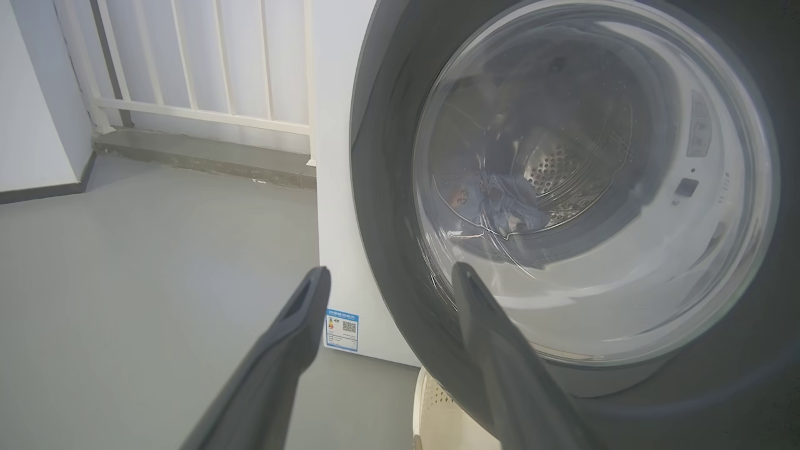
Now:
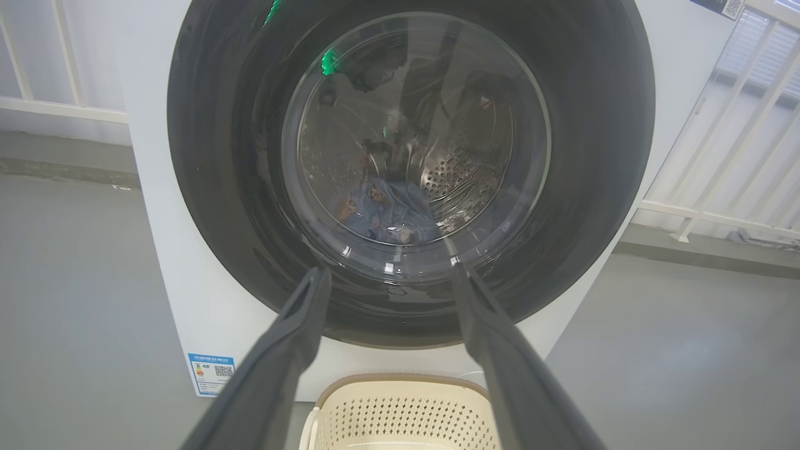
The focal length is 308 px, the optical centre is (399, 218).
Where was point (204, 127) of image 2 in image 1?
[373, 124]
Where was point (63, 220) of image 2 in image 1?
[217, 204]
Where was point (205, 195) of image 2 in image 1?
[366, 177]
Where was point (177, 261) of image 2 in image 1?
[331, 230]
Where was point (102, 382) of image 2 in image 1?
[253, 328]
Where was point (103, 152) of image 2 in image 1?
[245, 152]
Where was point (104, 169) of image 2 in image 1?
[247, 165]
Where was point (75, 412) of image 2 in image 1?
[235, 348]
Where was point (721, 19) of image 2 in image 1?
out of view
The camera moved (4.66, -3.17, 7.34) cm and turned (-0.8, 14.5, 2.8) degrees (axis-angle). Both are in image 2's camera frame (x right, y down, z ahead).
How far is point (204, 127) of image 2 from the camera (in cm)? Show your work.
Same point in image 1: (373, 124)
Lens distortion: small
Corrected for the turn = (373, 124) rotated by (0.8, -14.5, -2.8) degrees = (286, 117)
Shift in x = 286 - 204 = 82 px
Pixels from centre = 286 - 399 = -113 px
Depth = (focal length * move right - pixels from centre * move ahead) / shift = (308 * 4.66 - (-113) * 7.34) / 82 = (1435.28 - (-829.42)) / 82 = 2264.7 / 82 = 27.6 cm
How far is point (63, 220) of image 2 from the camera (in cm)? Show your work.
Same point in image 1: (217, 204)
Lens distortion: too large to triangulate
Depth ≈ 86.0 cm
